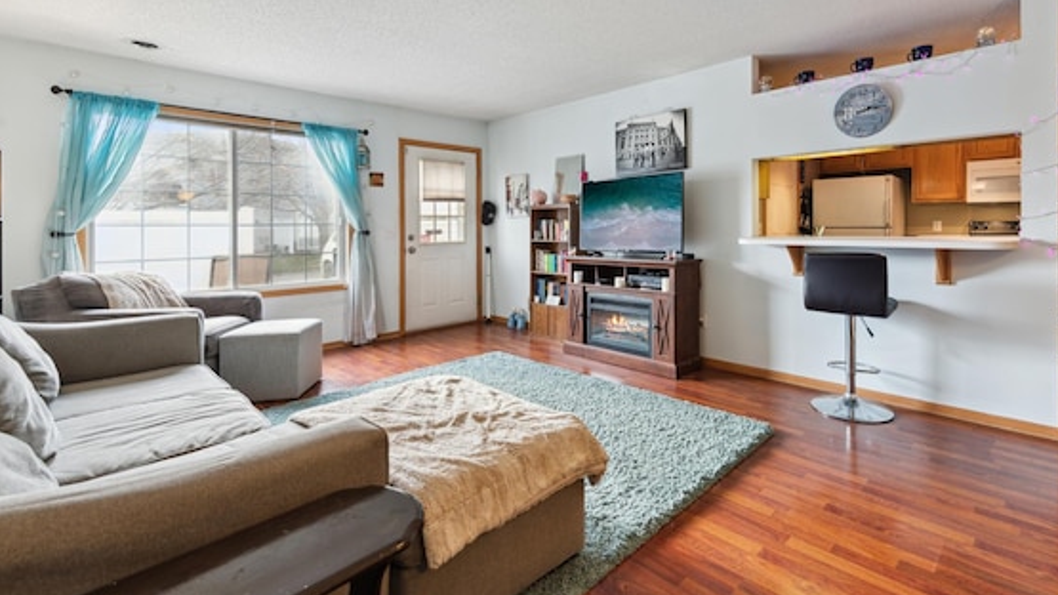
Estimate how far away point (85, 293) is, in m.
2.90
